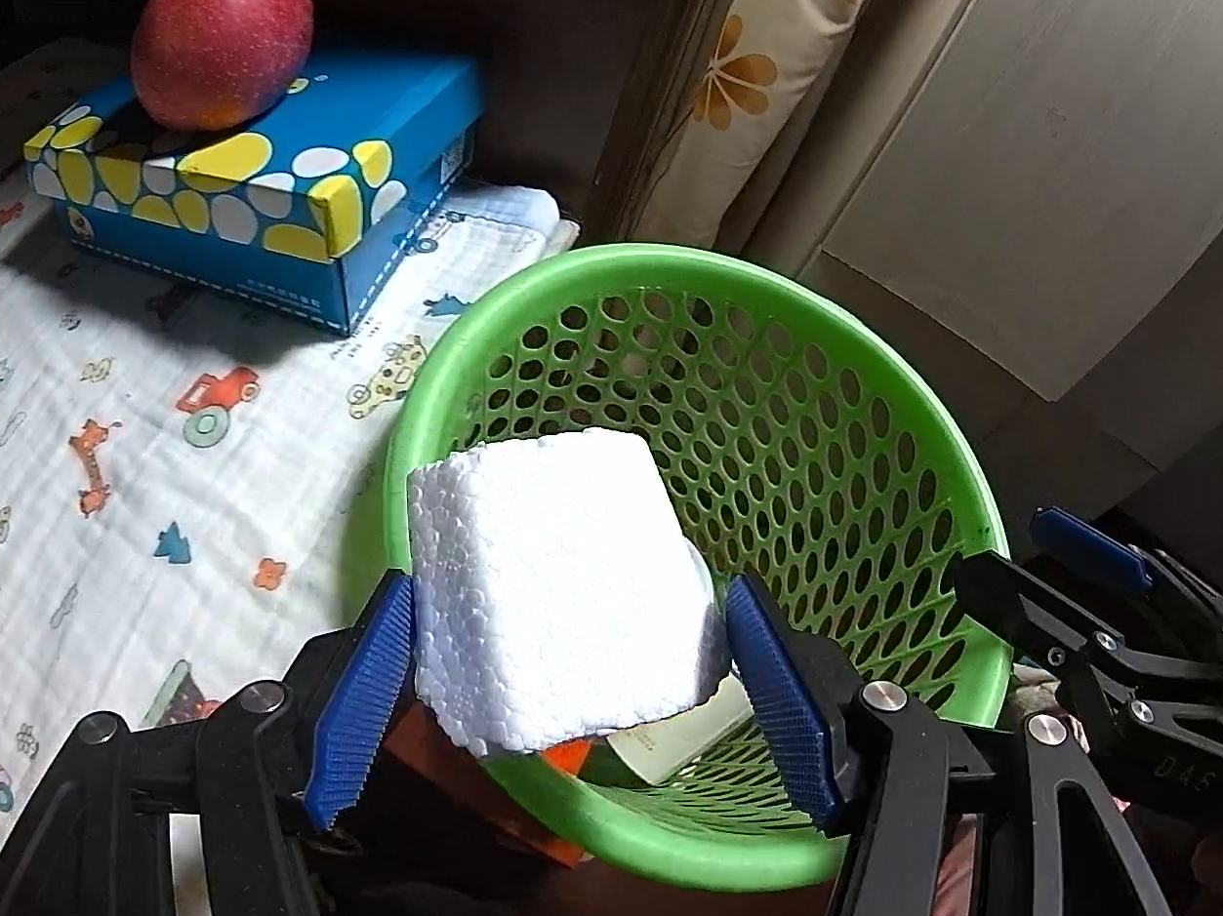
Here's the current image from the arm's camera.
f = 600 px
If this photo were printed across a two-page spread, which page would the blue tissue box at (x=296, y=212) be on, left or right?
1. left 2. right
Answer:
1. left
Should the camera pan left to bring the red apple to the centre of the shot?
1. yes 2. no
Answer:
1. yes
To guide a person at the camera from the white styrofoam block at (x=567, y=617) to the red apple, do I say go right or left?
1. left 2. right
Answer:
1. left
Suppose the white styrofoam block at (x=567, y=617) and the red apple traded spots. Would the white styrofoam block at (x=567, y=617) then be farther from the camera than the red apple?
1. yes 2. no
Answer:
1. yes
If fog creeps into the image from the top edge, which of the white styrofoam block at (x=567, y=617) or the red apple is swallowed first?
1. the red apple 2. the white styrofoam block
Answer:
1. the red apple
